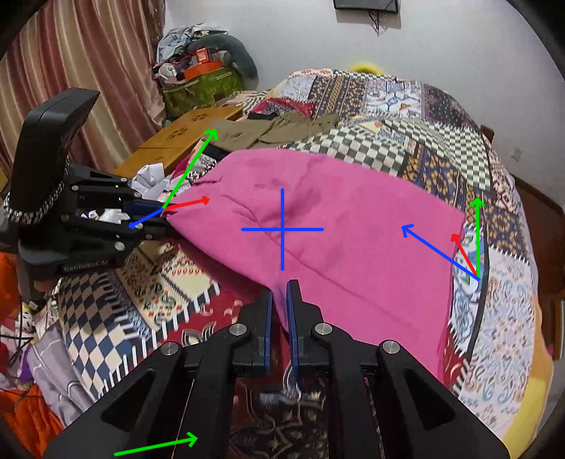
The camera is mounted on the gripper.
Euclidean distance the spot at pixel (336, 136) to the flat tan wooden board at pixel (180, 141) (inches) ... 22.8
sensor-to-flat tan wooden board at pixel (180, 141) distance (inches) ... 26.2
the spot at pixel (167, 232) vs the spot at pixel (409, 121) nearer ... spot at pixel (167, 232)
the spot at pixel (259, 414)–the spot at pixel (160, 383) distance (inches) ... 2.7
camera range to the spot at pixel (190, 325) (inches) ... 4.9
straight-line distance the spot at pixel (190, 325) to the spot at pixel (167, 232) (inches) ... 3.2
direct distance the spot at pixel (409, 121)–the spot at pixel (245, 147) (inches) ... 14.5
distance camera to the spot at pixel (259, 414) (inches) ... 3.4
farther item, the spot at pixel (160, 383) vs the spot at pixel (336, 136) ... spot at pixel (336, 136)
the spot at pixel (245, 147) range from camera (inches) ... 18.2
